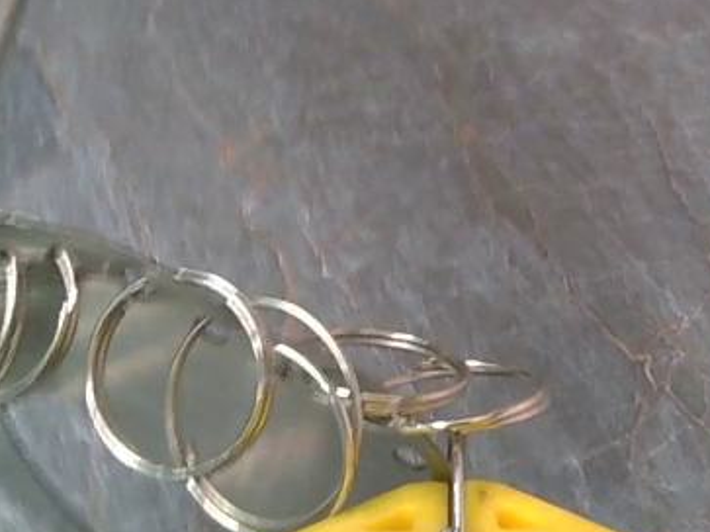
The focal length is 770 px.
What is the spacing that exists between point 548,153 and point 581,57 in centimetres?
7.9

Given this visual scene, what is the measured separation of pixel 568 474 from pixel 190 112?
0.662 feet

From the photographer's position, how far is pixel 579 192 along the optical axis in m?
0.323

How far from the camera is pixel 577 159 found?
0.334m

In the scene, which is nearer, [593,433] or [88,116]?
[593,433]

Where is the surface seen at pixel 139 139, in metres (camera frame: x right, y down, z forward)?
(-0.082, -0.049, 0.307)

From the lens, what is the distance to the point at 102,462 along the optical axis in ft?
0.766

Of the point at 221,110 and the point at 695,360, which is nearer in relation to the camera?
the point at 695,360

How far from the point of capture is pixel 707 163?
34.6 centimetres

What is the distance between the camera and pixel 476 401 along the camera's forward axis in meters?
0.259

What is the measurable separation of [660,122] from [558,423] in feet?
0.590

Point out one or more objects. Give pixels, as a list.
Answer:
- keyring (341, 403)

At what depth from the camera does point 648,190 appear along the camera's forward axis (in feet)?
1.081

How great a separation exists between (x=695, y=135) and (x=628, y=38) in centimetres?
7.4

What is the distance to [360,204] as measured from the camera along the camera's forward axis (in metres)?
0.303

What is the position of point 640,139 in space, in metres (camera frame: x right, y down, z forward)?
(0.136, -0.060, 0.349)

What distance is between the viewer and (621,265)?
0.302m
